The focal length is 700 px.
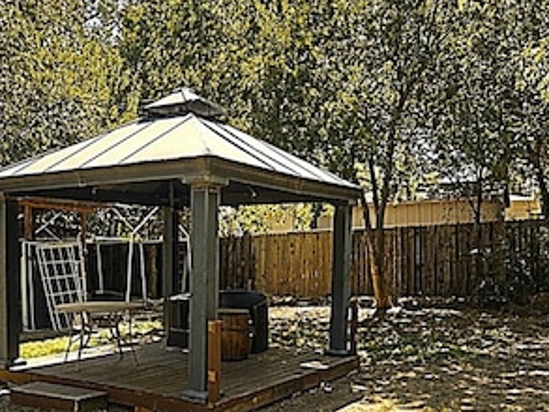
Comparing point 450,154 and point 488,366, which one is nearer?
point 488,366

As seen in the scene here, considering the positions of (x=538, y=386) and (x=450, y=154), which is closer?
(x=538, y=386)

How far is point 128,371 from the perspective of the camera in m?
6.51

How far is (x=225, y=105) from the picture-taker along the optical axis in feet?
42.2

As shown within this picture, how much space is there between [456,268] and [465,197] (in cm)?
203

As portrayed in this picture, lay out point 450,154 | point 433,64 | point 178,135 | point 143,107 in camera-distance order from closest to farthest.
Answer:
point 178,135 → point 143,107 → point 433,64 → point 450,154

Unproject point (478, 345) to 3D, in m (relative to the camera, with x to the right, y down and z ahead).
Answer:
(2.71, 1.87, 9.30)

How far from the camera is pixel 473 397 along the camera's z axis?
20.7ft

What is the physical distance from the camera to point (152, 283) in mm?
14707

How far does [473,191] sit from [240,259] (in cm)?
538

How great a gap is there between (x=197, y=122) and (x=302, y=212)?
20.2 m

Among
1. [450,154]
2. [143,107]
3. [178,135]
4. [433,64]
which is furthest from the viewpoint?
[450,154]

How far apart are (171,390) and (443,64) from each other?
23.8 feet

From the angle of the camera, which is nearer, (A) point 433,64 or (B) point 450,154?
(A) point 433,64

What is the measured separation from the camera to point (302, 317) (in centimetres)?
1232

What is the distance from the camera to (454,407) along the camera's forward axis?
234 inches

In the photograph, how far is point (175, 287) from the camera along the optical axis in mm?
9127

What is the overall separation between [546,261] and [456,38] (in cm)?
491

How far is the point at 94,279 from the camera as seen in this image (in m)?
14.0

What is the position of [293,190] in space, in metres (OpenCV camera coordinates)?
(0.16, -0.13, 6.39)

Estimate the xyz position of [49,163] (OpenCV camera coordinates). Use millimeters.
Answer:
(-2038, -370, 6345)

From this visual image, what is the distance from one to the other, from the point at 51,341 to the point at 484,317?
23.7ft
